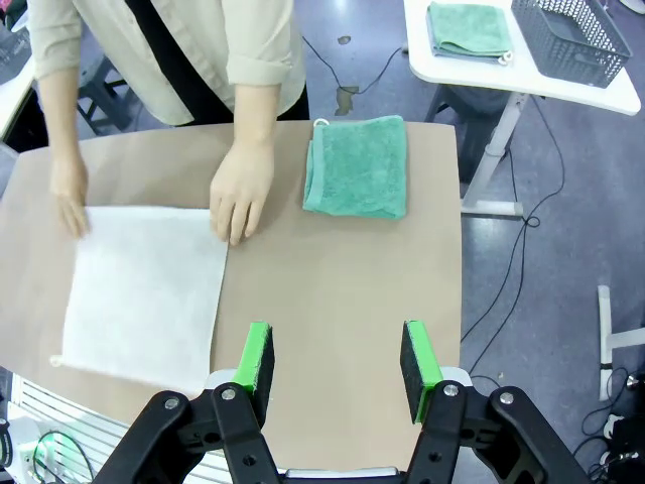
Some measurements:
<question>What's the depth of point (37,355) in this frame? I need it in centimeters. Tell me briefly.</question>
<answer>The range from the camera to point (37,355) is 59.1 centimeters.</answer>
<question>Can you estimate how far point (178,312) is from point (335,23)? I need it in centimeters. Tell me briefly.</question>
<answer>A string stretched from point (335,23) to point (178,312) would measure 209.7 centimeters.</answer>
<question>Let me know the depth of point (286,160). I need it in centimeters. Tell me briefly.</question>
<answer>Point (286,160) sits 64.4 centimeters from the camera.</answer>
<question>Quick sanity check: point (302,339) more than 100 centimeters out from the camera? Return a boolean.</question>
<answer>false</answer>
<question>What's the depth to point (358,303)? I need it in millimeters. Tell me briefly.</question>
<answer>Point (358,303) lies at roughly 547 millimeters from the camera.</answer>
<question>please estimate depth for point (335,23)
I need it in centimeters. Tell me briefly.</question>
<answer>The camera sees point (335,23) at a depth of 199.1 centimeters.</answer>
